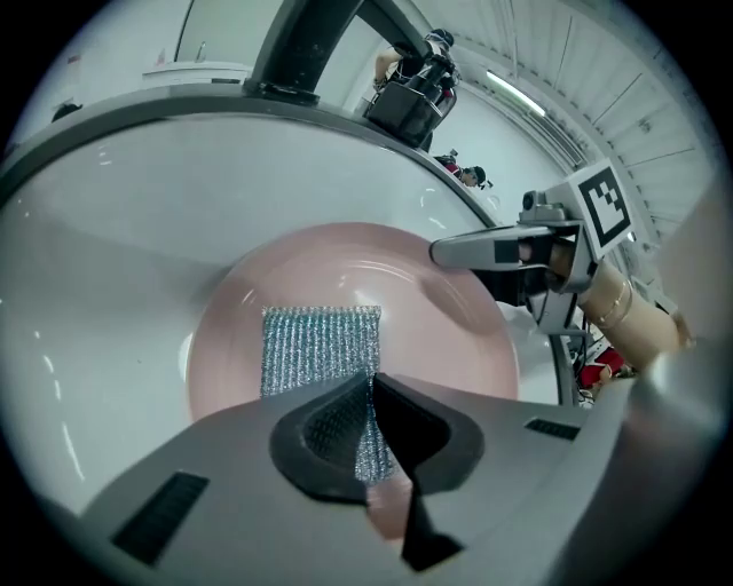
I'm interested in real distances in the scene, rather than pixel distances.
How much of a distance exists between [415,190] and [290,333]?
25.0 centimetres

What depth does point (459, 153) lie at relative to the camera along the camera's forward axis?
2.96 m

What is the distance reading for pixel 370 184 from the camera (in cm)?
18.2

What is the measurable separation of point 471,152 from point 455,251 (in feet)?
15.03

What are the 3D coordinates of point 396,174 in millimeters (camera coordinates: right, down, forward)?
(38, -157, 202)

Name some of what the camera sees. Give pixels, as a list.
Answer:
- silver mesh scrubber (318,349)
- pink plate (458,332)

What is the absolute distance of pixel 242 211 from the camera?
0.335 ft

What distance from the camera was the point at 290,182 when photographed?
4.60 inches

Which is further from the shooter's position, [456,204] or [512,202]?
[512,202]

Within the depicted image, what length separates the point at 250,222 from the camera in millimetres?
111

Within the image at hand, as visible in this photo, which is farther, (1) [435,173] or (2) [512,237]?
(1) [435,173]

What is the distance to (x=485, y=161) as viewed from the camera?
2.77 m

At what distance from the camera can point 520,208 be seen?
110.18 inches

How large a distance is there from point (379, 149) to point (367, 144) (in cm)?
2.2

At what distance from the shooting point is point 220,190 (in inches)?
3.22

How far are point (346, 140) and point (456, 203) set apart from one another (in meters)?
0.19

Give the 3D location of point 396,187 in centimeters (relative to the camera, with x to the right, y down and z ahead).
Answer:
(4.0, -14.5, 21.5)

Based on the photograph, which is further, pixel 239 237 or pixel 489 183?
pixel 489 183
